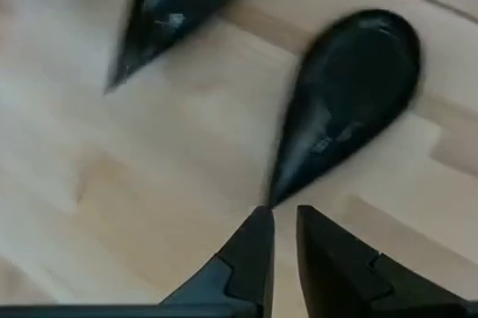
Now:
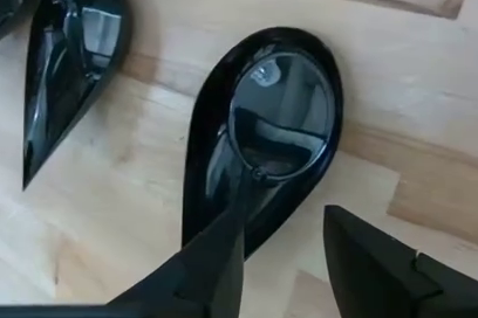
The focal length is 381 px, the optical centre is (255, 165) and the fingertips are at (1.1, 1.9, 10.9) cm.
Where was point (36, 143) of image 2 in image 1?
[127, 56]
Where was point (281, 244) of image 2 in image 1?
[338, 176]
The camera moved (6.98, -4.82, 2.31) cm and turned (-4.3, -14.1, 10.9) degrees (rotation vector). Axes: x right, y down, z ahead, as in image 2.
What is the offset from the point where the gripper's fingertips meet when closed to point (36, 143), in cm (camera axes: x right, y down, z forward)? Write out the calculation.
Match in image 1: (127, 56)
Lens distortion: small
With the camera's turn undone = (127, 56) rotated by (4.3, 14.1, -10.9) degrees = (203, 48)
Parallax in x = 203 - 36 = 167 px
Pixels from centre = 203 - 255 = -52 px
Depth = (focal length × move right - pixels from centre × move ahead) / parallax = (381 × 6.98 - (-52) × 2.31) / 167 = (2659.38 - (-120.12)) / 167 = 2779.5 / 167 = 16.6 cm
Right of the camera = (x - centre x) × depth / focal length = (36 - 255) × 16.6 / 381 = -9.5 cm
Down from the camera = (y - centre y) × depth / focal length = (143 - 165) × 16.6 / 381 = -1.0 cm
Offset = (right, down, depth) - fingertips = (-9.5, -1.0, 16.6) - (1.1, 1.9, 10.9) = (-10.6, -2.9, 5.7) cm
Would closing now pinch that exact spot? no
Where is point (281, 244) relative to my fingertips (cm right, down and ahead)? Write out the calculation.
Match in image 1: (338, 176)
Lens distortion: small
With the camera's turn undone = (338, 176) rotated by (4.3, 14.1, -10.9) degrees = (442, 120)
Parallax in x = 442 - 281 = 161 px
Pixels from centre = 442 - 255 = 187 px
Depth = (focal length × move right - pixels from centre × move ahead) / parallax = (381 × 6.98 - 187 × 2.31) / 161 = (2659.38 - 431.97) / 161 = 2227.41 / 161 = 13.8 cm
Right of the camera = (x - centre x) × depth / focal length = (281 - 255) × 13.8 / 381 = 0.9 cm
Down from the camera = (y - centre y) × depth / focal length = (244 - 165) × 13.8 / 381 = 2.9 cm
Offset = (right, down, depth) - fingertips = (0.9, 2.9, 13.8) - (1.1, 1.9, 10.9) = (-0.2, 1.0, 2.9) cm
Would closing now pinch that exact spot? no
